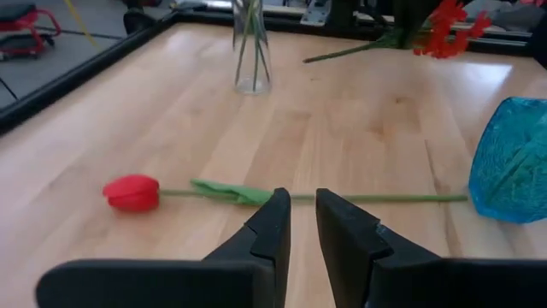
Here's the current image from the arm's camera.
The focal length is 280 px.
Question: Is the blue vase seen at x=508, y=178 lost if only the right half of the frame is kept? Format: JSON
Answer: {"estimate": "no"}

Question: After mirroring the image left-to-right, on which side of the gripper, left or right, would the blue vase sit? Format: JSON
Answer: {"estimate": "left"}

